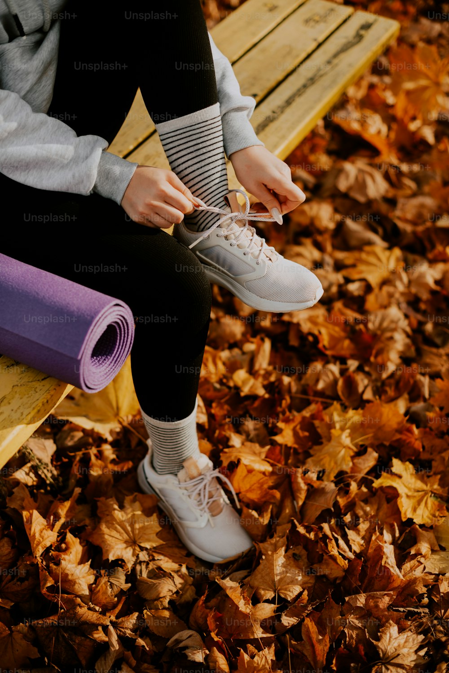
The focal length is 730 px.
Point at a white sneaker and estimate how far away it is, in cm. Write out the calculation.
Position in the image: (249, 260)
Endpoints: (182, 221), (308, 306)
Size in the image = √((308 - 182)² + (306 - 221)²) = 152 px
Real size ≈ 24.2 cm
Distance = focal length × real size / size in the image = 730 × 24.2 / 152 = 116.2 cm
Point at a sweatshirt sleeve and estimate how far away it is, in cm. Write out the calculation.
Position in the image: (233, 105)
Endpoints: (209, 33), (243, 148)
Size in the image = √((243 - 209)² + (148 - 33)²) = 120 px
Real size ≈ 19.9 cm
Distance = focal length × real size / size in the image = 730 × 19.9 / 120 = 121.1 cm
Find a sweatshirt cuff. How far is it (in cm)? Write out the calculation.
Position in the image: (113, 176)
Endpoints: (109, 198), (116, 155)
Size in the image = √((116 - 109)² + (198 - 155)²) = 44 px
Real size ≈ 6.5 cm
Distance = focal length × real size / size in the image = 730 × 6.5 / 44 = 107.8 cm
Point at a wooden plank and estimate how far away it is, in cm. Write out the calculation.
Position in the image: (320, 81)
Endpoints: (263, 142), (384, 18)
Size in the image = √((384 - 263)² + (142 - 18)²) = 173 px
Real size ≈ 38.2 cm
Distance = focal length × real size / size in the image = 730 × 38.2 / 173 = 161.2 cm
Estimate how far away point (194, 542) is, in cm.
123.7
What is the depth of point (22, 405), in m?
0.994
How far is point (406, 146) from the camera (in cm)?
207.5
